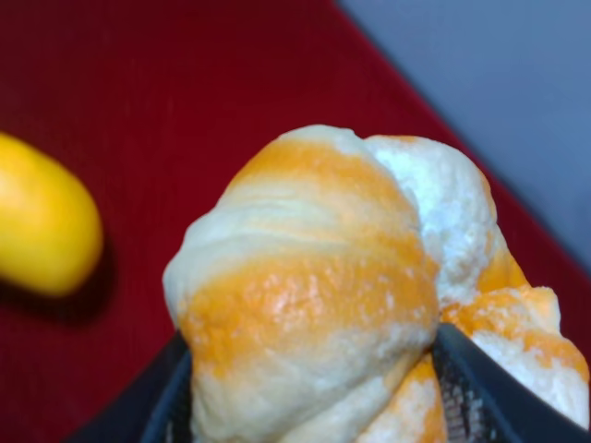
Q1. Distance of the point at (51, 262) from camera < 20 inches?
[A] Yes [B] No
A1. [A]

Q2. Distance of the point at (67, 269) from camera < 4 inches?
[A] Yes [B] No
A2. [B]

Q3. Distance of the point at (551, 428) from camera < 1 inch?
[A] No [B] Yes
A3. [A]

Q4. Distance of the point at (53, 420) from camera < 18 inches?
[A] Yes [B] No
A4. [A]

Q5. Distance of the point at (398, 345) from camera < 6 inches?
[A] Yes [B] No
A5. [A]

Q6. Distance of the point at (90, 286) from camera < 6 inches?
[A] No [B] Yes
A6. [A]

